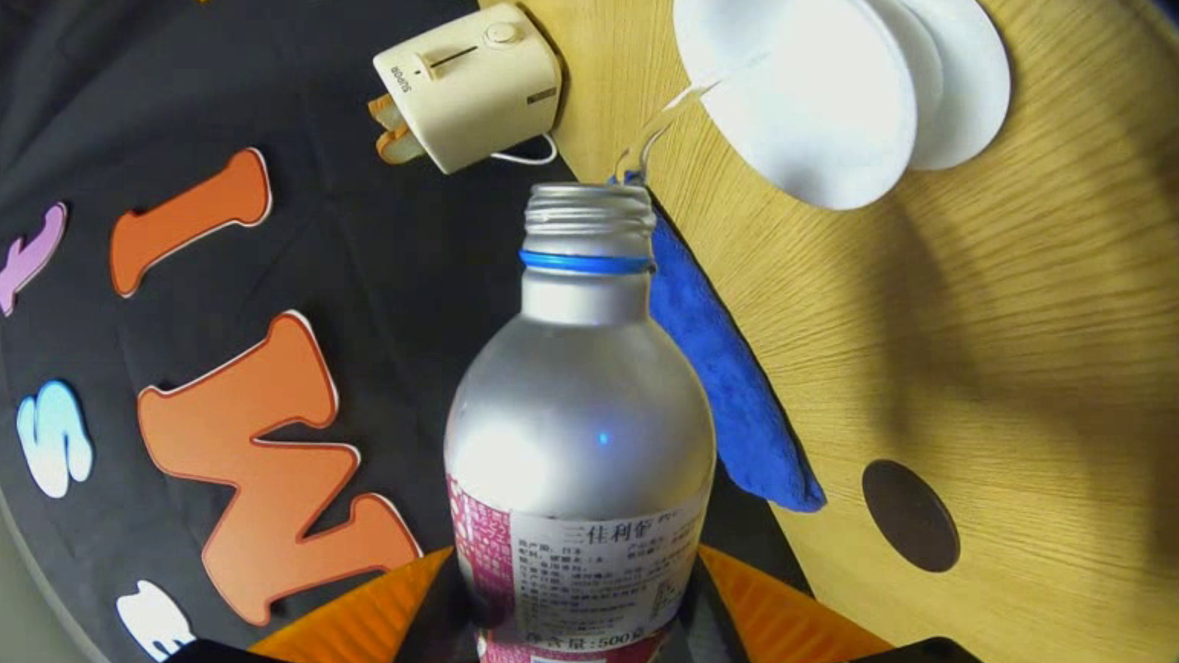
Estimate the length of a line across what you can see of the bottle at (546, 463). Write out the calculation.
Actual span ≈ 5.6 cm
Endpoints: (445, 475), (714, 445)
Span in the image = sqrt((714 - 445)^2 + (475 - 445)^2) = 271 px
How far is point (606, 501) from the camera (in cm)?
8.6
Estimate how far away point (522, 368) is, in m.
0.09
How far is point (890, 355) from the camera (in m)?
0.21
